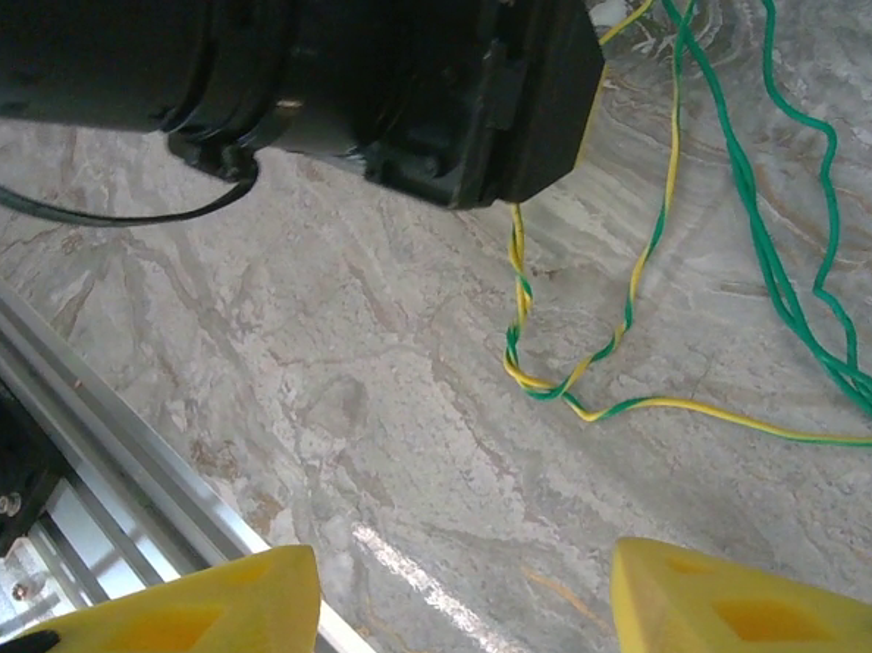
1. What's the spacing between the jaw tips and the aluminium rail at 119,426?
[1] 1.8in
[2] 12.0in
[3] 6.4in
[4] 3.4in
[2] 12.0in
